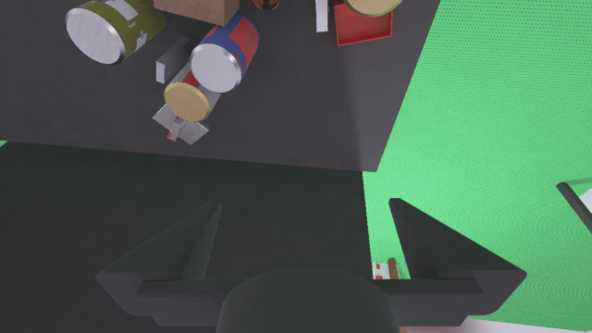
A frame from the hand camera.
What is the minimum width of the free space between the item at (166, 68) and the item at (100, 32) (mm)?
28

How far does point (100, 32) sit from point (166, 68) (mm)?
81

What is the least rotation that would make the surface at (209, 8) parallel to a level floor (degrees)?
0

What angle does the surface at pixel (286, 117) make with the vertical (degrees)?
90

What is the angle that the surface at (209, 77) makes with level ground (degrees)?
0

